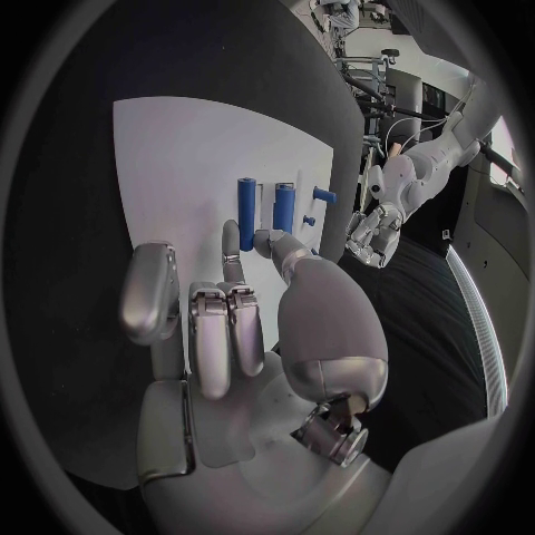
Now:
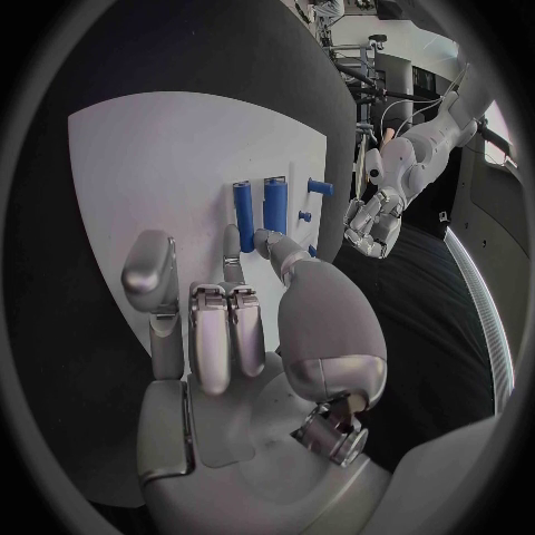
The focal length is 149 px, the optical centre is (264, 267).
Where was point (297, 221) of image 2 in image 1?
[301, 224]
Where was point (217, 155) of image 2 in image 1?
[238, 159]
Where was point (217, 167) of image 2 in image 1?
[237, 169]
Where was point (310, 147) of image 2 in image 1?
[317, 158]
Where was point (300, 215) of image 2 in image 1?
[304, 219]
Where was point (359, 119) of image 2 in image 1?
[367, 132]
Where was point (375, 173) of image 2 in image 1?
[376, 188]
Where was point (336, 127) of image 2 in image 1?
[343, 140]
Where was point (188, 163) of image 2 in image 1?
[214, 163]
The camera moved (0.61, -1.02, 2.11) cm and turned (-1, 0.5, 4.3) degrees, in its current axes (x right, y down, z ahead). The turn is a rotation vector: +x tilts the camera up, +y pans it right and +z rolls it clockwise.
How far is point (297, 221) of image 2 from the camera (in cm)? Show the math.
Match in image 1: (301, 224)
Lens distortion: too large to triangulate
Depth by eye ≈ 23.9 cm
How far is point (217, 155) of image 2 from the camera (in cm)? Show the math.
Match in image 1: (238, 159)
Lens distortion: too large to triangulate
Depth by eye ≈ 11.3 cm
